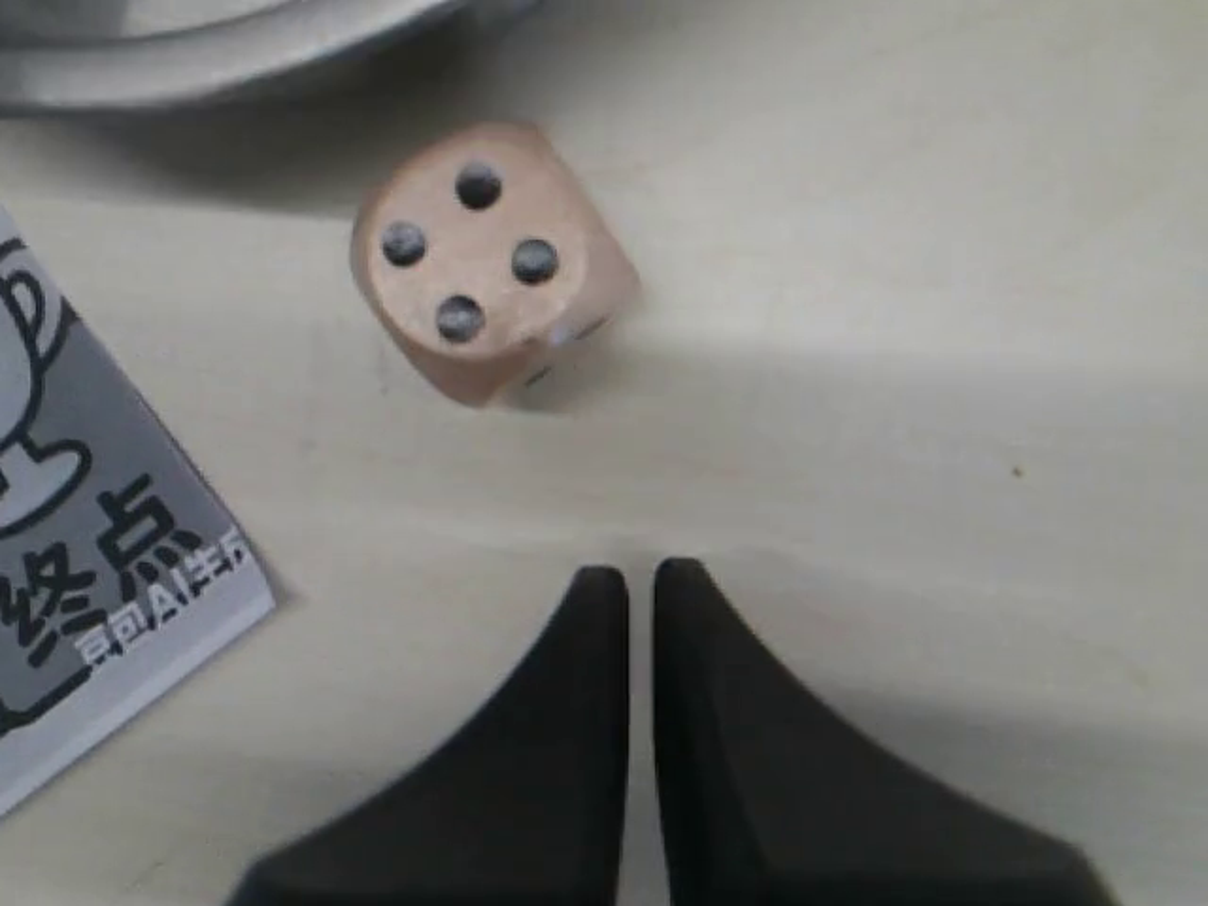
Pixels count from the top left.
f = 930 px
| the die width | 30 millimeters. |
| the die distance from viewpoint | 112 millimeters. |
